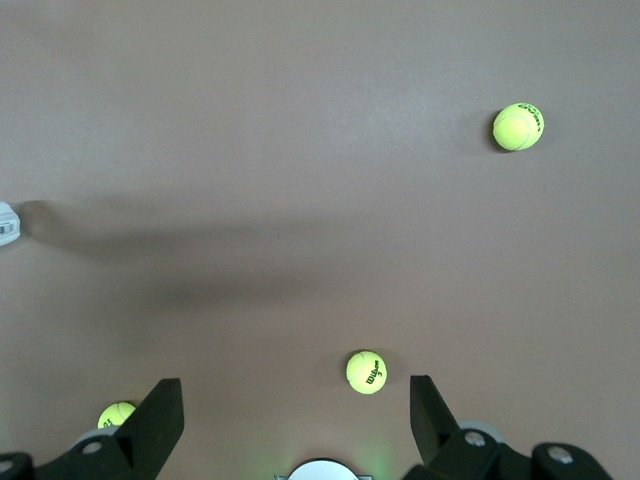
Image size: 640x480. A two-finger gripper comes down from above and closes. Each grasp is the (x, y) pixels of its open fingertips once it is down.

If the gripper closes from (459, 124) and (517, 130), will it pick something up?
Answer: No

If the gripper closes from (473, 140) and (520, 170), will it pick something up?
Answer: No

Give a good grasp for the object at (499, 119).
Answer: [[512, 98], [516, 157]]

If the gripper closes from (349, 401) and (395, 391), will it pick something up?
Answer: No

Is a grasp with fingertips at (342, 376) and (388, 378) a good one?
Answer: Yes

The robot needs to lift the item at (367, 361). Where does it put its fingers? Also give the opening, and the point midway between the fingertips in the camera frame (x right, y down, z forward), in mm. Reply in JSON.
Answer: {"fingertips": [[341, 372], [391, 368]], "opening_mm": 86, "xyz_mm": [75, 221, 662]}

